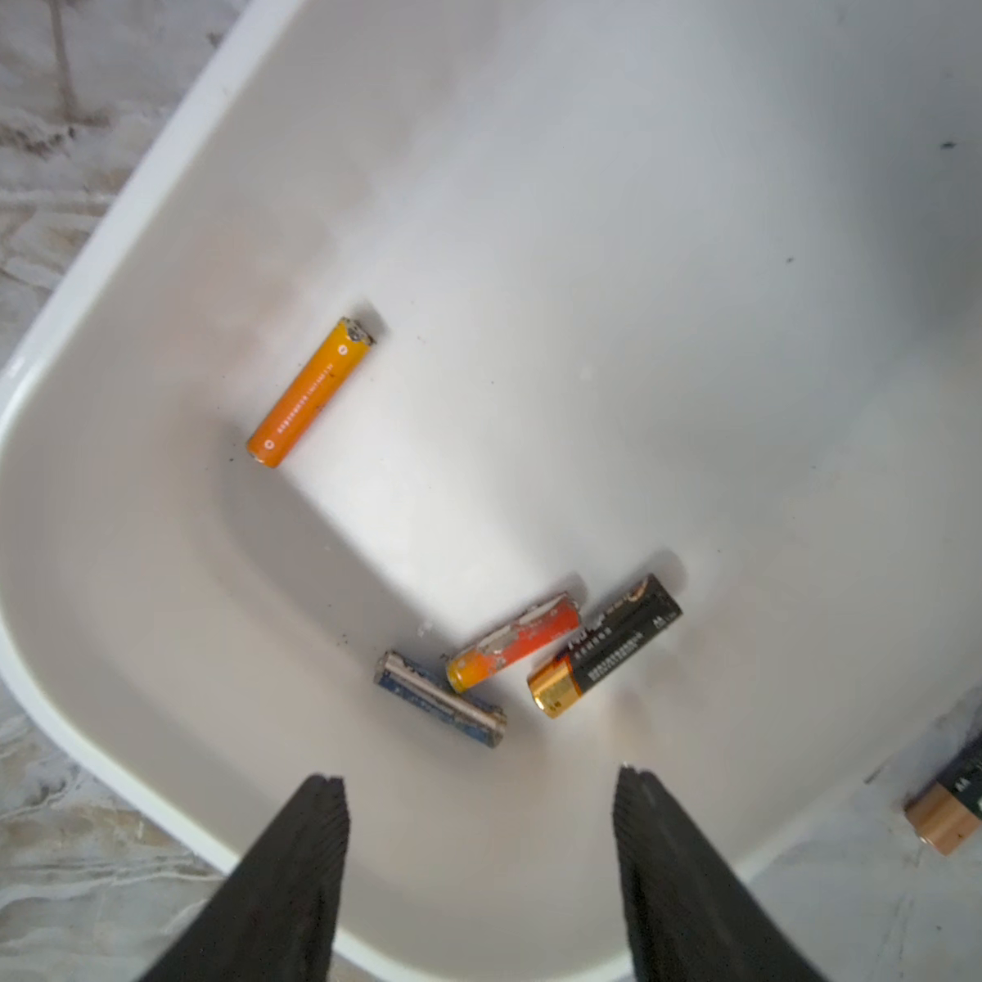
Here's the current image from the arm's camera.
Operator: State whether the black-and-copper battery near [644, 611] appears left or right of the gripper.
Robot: right
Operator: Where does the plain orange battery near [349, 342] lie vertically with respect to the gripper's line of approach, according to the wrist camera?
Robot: up 5.5 cm
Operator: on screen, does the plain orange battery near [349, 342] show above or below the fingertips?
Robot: above
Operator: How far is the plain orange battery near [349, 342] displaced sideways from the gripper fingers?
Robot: left 3.6 cm
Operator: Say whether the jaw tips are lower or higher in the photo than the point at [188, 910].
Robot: higher
